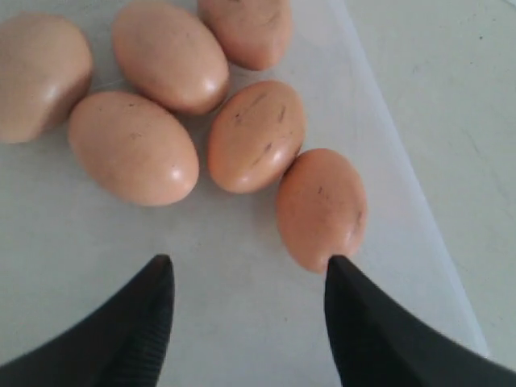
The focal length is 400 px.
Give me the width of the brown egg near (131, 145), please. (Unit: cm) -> approx. 5.5 cm
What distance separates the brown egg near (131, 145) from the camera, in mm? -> approx. 154 mm
